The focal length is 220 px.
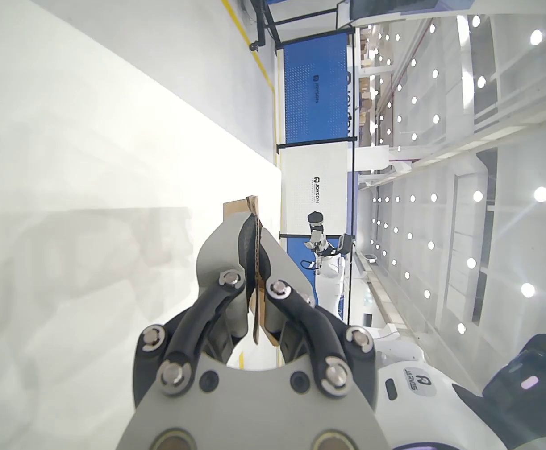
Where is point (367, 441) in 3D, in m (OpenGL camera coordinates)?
(0.022, -0.050, -0.046)

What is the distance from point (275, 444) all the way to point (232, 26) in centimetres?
260.8

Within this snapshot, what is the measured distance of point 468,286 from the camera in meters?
4.062

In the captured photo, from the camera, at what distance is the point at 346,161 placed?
3.252 meters

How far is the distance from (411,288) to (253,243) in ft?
22.661

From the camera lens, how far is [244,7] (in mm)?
2124

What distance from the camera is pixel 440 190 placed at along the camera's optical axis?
16.053 feet

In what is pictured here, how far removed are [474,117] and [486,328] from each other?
140.79 inches

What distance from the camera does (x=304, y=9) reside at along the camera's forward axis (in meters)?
2.681

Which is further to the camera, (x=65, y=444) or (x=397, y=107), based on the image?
(x=397, y=107)

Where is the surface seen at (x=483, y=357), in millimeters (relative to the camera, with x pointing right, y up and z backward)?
(3642, -2276, -3506)

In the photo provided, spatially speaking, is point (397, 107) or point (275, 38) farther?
point (397, 107)

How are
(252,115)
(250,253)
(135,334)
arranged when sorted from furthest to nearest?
(252,115) > (135,334) > (250,253)

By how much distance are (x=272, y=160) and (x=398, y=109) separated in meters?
4.528

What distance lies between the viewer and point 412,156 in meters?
4.681

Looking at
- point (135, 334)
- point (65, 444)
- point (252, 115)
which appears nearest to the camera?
point (65, 444)

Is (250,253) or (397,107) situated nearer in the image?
(250,253)

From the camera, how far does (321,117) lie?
330.2 centimetres

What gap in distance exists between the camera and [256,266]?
115 millimetres

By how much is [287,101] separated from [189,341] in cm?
391.3

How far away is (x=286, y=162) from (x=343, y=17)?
1.851 m

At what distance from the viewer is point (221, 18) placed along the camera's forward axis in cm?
166.0

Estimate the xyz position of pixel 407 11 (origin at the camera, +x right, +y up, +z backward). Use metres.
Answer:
(1.452, 2.287, -2.210)
